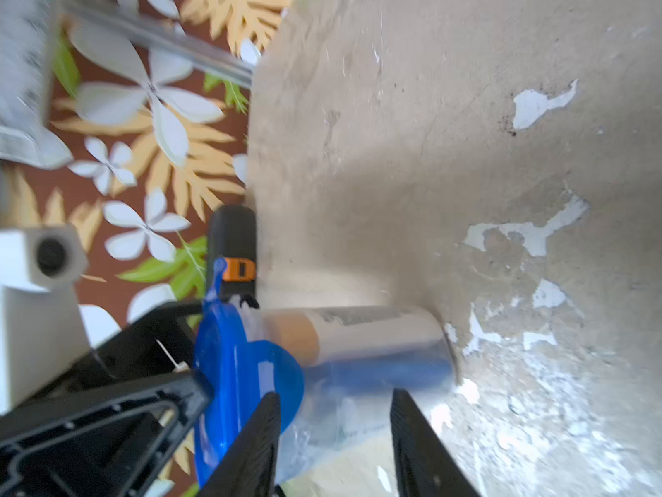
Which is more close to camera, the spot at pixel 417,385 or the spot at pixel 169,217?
Between the spot at pixel 417,385 and the spot at pixel 169,217, the one more in the foreground is the spot at pixel 417,385.

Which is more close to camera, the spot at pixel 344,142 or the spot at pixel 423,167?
Between the spot at pixel 344,142 and the spot at pixel 423,167, the one more in the foreground is the spot at pixel 423,167.

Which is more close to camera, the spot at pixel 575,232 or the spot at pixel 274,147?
Between the spot at pixel 575,232 and the spot at pixel 274,147, the one more in the foreground is the spot at pixel 575,232.

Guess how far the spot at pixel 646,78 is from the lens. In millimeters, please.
The spot at pixel 646,78 is at a depth of 124 mm.

